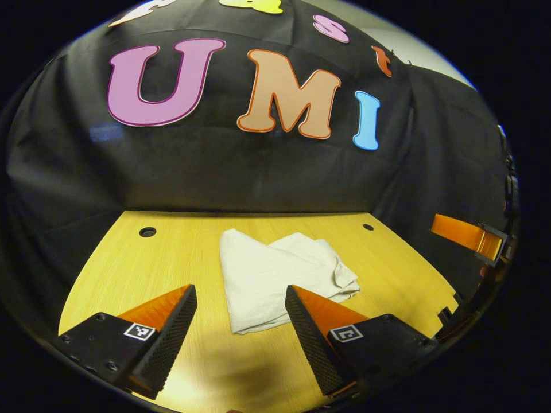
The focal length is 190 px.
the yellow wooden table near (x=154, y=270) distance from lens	0.311 meters
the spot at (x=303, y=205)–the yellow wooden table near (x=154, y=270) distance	0.526 meters
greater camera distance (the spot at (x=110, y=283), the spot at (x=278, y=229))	The spot at (x=278, y=229)
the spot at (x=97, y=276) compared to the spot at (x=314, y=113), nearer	The spot at (x=97, y=276)
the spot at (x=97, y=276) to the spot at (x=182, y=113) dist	0.491 meters
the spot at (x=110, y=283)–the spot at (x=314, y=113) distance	0.718 meters
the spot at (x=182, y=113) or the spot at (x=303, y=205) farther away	The spot at (x=303, y=205)
